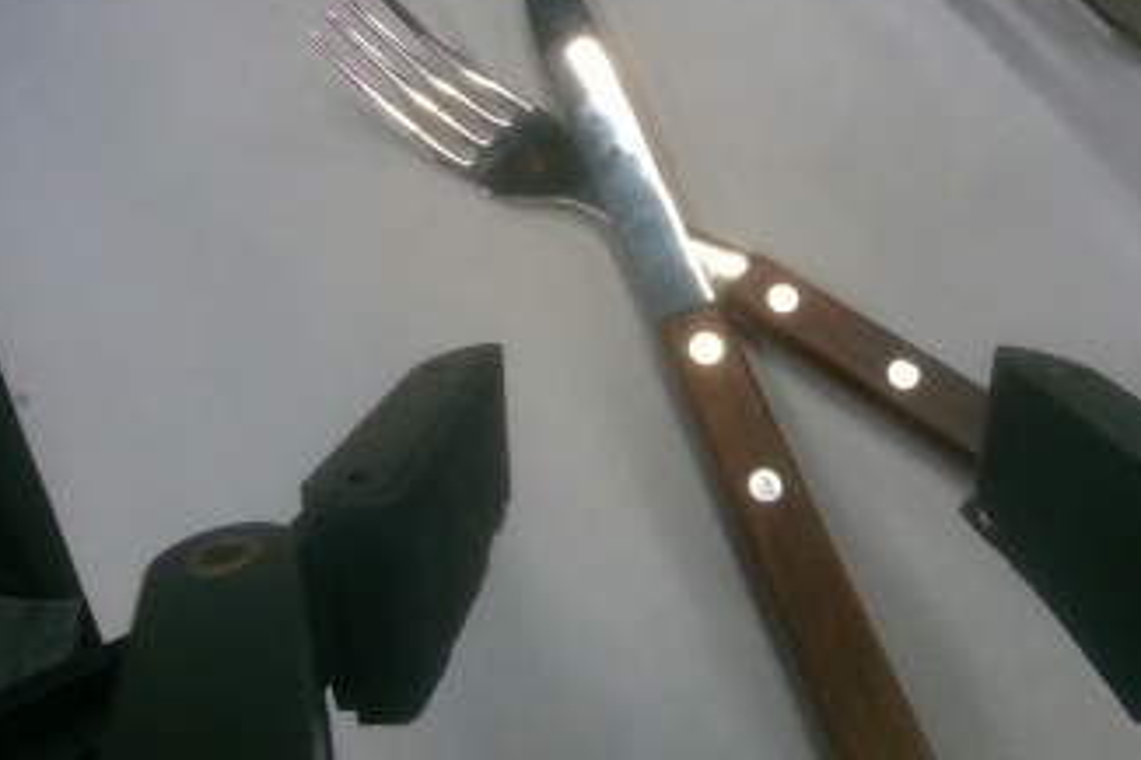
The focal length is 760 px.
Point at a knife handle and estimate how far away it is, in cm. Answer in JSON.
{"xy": [862, 709], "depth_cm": 12.5}
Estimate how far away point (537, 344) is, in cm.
15.8
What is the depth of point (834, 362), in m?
0.14
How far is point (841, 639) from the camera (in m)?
0.13
